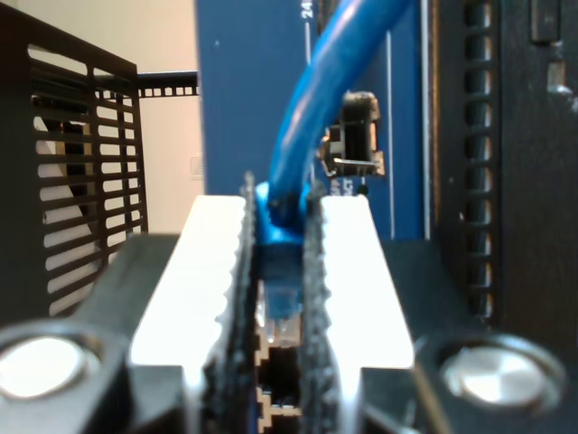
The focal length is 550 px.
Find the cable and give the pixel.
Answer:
(339, 100)

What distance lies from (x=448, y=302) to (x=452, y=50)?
0.158 feet

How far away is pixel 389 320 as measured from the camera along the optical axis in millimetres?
72

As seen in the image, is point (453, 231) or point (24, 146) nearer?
point (453, 231)

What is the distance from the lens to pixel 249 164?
11.2cm

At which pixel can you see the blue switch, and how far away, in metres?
(248, 90), 0.110 metres

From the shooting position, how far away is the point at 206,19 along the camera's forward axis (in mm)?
109

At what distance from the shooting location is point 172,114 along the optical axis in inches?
82.02

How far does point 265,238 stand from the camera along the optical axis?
10.2 cm

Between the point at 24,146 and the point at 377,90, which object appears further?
the point at 24,146

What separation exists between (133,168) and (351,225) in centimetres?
42.5

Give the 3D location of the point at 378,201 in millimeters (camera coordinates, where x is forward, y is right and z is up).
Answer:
(112, 17, 3)

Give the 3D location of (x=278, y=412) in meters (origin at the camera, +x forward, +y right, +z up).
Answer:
(0.118, -0.004, -0.042)

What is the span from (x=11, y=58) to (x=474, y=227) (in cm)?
29.5

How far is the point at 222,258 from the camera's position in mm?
87

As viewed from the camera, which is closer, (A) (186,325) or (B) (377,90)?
(A) (186,325)

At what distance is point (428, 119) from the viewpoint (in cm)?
10.5

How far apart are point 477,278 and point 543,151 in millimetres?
26

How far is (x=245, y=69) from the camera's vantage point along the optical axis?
110mm
